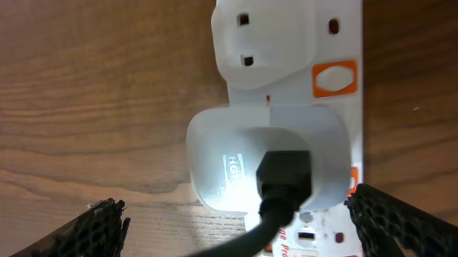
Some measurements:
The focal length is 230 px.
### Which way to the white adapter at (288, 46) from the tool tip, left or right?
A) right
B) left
A

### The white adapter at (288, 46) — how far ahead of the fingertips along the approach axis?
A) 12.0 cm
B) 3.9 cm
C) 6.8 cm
B

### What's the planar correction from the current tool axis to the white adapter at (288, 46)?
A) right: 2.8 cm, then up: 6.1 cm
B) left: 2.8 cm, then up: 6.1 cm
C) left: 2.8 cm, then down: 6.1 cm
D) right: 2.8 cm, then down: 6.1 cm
A

